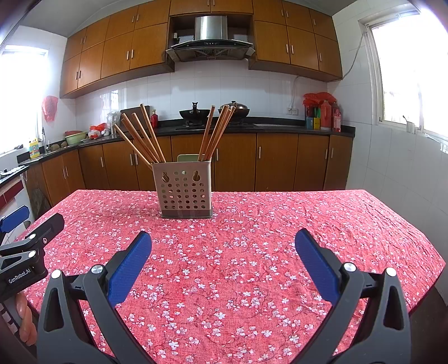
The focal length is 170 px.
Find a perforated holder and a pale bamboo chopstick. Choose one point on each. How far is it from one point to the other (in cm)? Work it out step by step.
Perforated holder: pixel (182, 183), depth ≈ 35.8 cm
Pale bamboo chopstick: pixel (148, 124), depth ≈ 29.4 cm
Gap in the image plane ≈ 12.6 cm
Depth gap = 35.8 − 29.4 = 6.4 cm
Distance = √(gap in the image plane² + depth gap²) = √(12.6² + 6.4²) = 14.1 cm
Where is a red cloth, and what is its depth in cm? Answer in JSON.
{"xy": [224, 288], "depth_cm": 21.3}
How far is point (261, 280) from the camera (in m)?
0.224
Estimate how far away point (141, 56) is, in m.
1.225
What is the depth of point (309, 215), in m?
0.388
